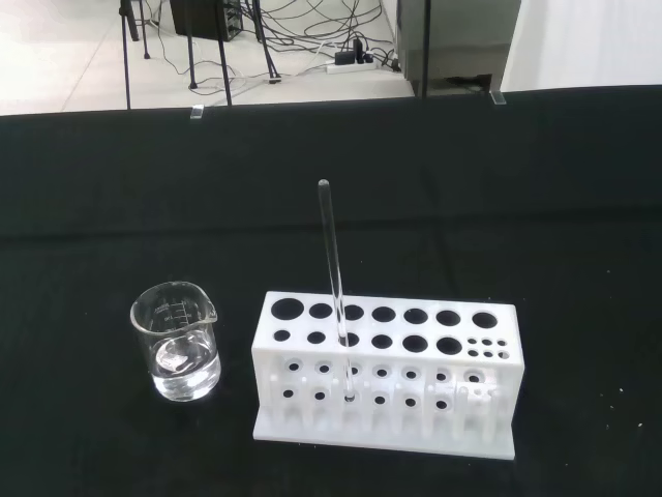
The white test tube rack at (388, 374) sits 0.535 meters from the camera.
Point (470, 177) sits 0.879 meters from the camera.
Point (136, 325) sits 0.543 meters from the camera.
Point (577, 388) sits 0.605 meters from the camera.
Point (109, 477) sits 0.545 meters from the camera.
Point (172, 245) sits 0.782 meters from the camera.
